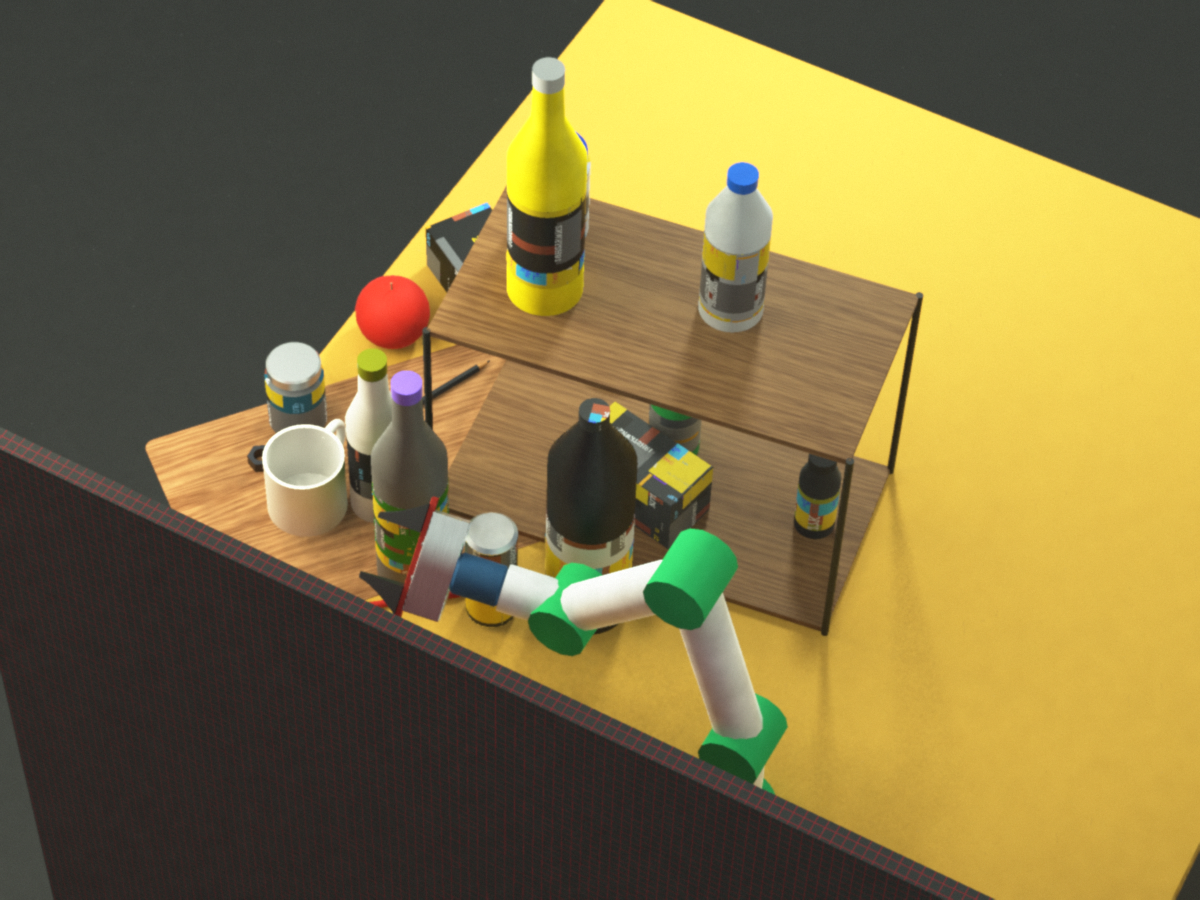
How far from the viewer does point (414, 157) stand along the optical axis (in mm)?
4445

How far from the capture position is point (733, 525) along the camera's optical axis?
10.339 feet

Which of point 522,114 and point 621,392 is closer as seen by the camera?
point 621,392

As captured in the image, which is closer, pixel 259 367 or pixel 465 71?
pixel 259 367

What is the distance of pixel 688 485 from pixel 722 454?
0.433 feet

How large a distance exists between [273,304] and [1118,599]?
5.130ft

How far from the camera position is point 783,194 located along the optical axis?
3.460 m

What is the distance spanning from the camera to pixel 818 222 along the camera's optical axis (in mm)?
3434

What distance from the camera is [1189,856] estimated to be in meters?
2.925

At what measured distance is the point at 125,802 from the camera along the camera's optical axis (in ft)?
9.804

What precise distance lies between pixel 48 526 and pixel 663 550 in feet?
2.398

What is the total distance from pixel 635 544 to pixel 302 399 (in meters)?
0.383

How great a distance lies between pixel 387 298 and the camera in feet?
10.655

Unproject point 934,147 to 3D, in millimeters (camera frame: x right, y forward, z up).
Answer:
(392, 3513, 354)

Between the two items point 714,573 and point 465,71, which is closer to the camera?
point 714,573

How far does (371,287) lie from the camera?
128.45 inches

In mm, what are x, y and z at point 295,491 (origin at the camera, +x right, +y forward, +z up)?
(-312, 3077, -43)
